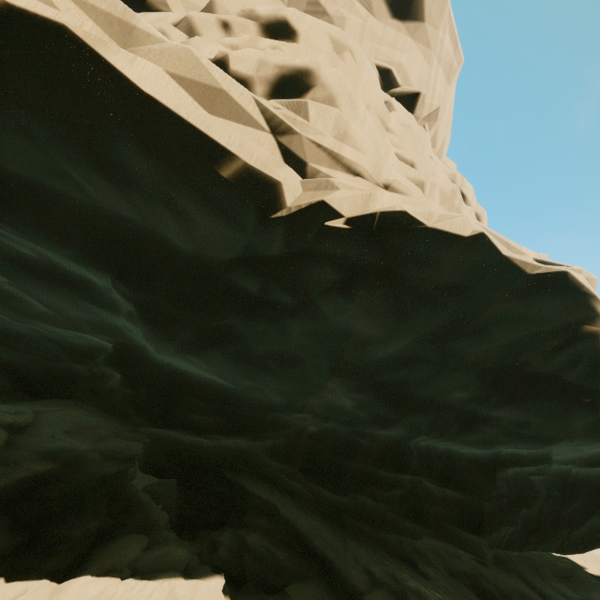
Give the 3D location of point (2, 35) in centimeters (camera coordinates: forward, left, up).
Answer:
(303, 301, 268)

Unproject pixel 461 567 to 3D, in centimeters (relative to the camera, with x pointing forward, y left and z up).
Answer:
(1218, -657, -1087)

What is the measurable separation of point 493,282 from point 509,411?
151 inches

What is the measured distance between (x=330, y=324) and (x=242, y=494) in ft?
33.5

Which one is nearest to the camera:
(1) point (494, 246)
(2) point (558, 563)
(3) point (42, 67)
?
(3) point (42, 67)

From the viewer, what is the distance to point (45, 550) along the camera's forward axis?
5.34 meters

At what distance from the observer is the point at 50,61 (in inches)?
127

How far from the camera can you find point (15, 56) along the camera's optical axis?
3.16 m

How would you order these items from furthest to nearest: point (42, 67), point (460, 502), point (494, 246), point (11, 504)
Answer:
1. point (460, 502)
2. point (11, 504)
3. point (494, 246)
4. point (42, 67)

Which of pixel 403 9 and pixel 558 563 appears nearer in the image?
pixel 558 563

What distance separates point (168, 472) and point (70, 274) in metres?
11.4

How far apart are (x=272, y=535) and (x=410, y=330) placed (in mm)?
9257

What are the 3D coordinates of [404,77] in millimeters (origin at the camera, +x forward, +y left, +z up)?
(17094, -5956, 12687)

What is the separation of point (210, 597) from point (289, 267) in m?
5.97

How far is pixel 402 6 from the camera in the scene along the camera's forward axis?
1745 cm

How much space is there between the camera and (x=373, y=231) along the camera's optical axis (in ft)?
13.5

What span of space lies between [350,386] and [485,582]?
37.3 feet

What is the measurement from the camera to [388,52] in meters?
16.9

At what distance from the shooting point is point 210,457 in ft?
43.6

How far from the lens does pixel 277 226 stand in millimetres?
4645

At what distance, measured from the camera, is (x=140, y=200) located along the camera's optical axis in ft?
14.9

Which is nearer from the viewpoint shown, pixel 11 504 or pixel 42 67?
pixel 42 67

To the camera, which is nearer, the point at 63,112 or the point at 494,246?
the point at 63,112
